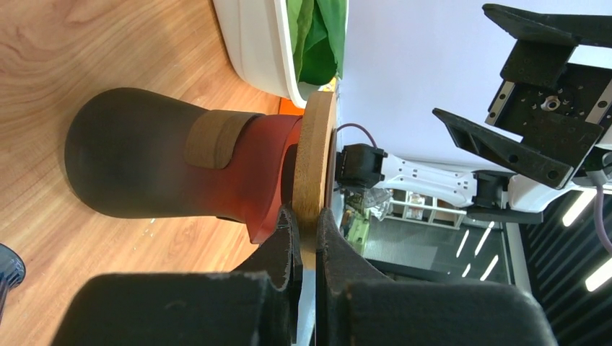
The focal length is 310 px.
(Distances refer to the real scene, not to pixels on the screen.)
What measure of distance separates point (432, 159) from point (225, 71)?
795 millimetres

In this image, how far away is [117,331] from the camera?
0.096 feet

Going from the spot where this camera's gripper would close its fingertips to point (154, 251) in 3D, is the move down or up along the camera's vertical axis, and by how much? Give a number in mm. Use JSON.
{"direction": "down", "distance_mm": 46}

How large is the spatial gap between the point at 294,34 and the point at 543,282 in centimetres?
457.4

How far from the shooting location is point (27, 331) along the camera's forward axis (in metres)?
0.17

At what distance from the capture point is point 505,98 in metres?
0.32

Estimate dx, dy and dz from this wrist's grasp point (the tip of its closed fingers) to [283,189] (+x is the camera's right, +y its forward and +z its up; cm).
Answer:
(-1.3, 0.5, 1.1)

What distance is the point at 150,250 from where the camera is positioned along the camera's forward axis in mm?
258

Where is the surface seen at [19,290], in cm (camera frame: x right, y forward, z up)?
(-15.9, 16.8, -6.2)

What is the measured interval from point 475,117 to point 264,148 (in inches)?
32.49

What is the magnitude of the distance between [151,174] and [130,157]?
16 mm

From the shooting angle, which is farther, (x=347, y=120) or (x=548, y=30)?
(x=347, y=120)

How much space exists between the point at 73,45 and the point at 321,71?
0.25 meters

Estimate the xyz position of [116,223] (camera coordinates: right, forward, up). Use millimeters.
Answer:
(-140, 223, -34)

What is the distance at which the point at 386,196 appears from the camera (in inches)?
41.57

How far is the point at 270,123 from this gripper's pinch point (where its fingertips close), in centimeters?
5.4

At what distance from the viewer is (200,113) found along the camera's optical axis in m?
0.18

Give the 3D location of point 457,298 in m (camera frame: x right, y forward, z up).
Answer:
(0.015, 0.031, -0.012)

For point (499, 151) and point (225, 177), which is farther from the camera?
point (499, 151)

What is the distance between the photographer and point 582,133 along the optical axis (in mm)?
262

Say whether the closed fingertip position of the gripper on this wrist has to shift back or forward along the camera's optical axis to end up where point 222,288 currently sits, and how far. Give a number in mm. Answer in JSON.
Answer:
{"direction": "back", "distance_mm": 117}

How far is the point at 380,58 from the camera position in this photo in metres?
0.78

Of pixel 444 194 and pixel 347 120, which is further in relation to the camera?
pixel 347 120

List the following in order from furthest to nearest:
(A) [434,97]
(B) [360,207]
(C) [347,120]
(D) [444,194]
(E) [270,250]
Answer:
1. (B) [360,207]
2. (C) [347,120]
3. (A) [434,97]
4. (D) [444,194]
5. (E) [270,250]

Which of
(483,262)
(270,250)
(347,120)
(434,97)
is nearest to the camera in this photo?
(270,250)

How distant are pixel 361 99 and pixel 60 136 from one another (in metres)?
0.79

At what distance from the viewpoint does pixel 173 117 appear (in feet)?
0.59
